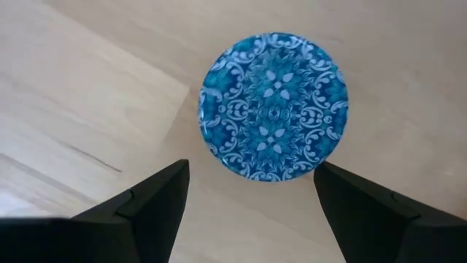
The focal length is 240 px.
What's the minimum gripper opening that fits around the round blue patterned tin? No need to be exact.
My estimate is 50 mm.
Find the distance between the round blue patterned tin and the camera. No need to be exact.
Its depth is about 80 mm.
